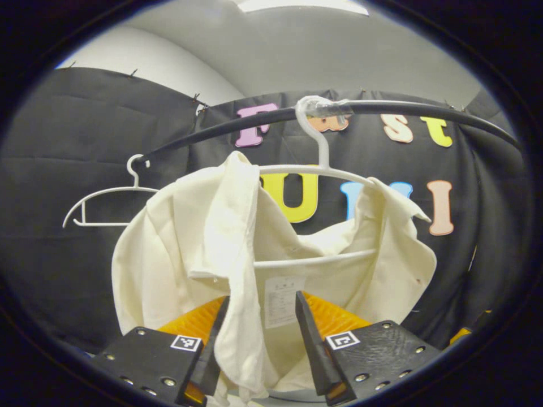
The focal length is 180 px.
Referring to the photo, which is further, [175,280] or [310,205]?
[310,205]

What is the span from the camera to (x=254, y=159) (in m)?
1.033

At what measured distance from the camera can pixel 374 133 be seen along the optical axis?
2.480 feet

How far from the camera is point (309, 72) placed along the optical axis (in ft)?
5.852

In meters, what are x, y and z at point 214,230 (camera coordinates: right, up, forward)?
(-0.032, -0.018, 0.099)

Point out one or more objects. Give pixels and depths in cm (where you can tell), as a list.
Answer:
- cream shirt (180, 243): 13.0 cm
- black rail (406, 108)
- empty white hanger (112, 206)

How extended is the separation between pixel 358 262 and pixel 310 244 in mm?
71

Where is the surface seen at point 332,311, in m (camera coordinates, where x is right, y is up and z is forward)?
(0.043, -0.082, 0.097)

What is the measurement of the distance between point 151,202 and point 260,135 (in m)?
1.026

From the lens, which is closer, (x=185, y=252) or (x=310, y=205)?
(x=185, y=252)

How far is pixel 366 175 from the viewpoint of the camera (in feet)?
2.516

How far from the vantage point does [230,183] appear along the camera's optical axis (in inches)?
4.72

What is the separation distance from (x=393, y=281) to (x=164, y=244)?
0.769 ft

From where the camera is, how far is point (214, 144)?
3.675 feet

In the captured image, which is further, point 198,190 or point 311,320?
point 198,190

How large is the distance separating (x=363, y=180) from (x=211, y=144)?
114.9cm

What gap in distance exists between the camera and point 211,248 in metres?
0.090

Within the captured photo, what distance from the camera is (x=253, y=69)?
1835 mm
